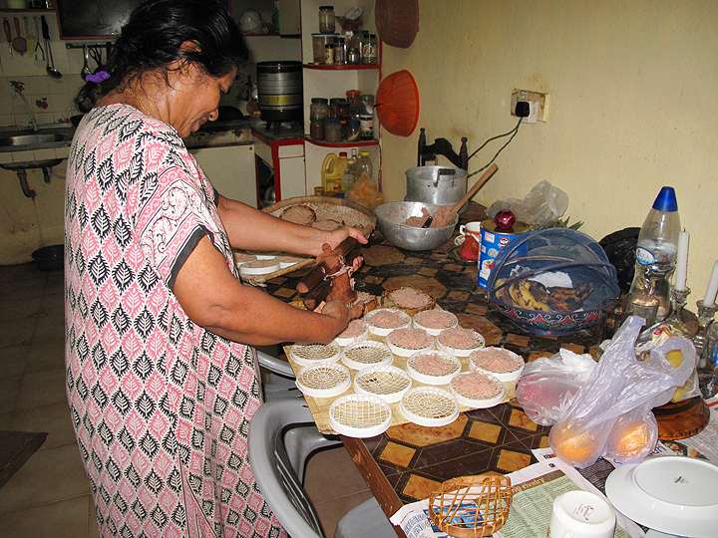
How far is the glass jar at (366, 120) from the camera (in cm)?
361.5
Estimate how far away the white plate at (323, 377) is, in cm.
122.2
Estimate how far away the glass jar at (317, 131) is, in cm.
365.4
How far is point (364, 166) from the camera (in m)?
3.69
